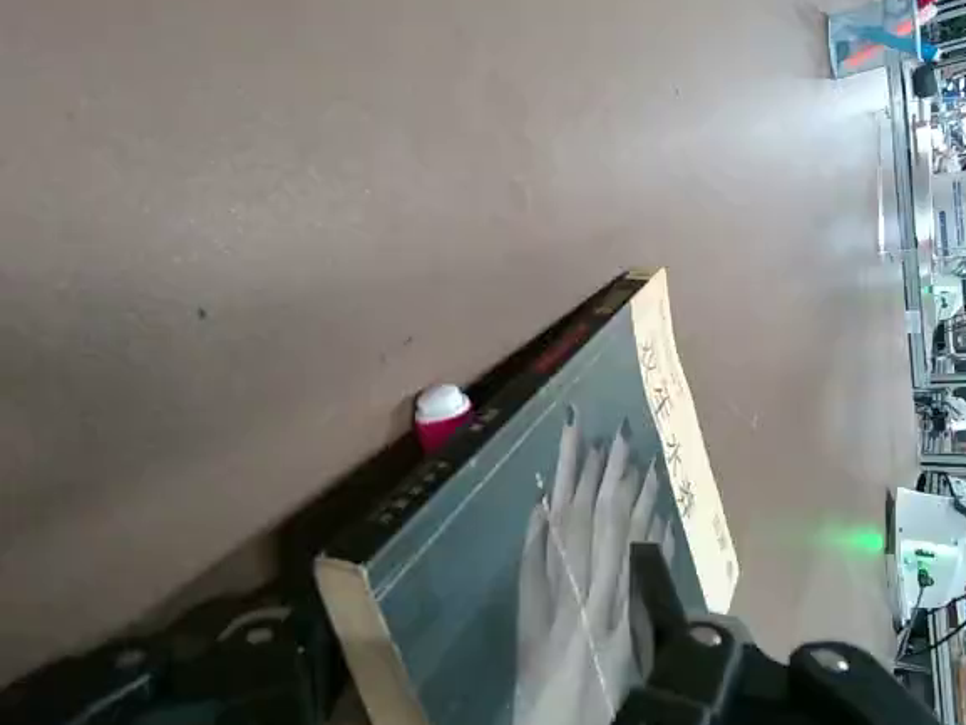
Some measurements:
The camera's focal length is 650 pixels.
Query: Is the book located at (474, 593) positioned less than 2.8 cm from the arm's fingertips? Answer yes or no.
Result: yes
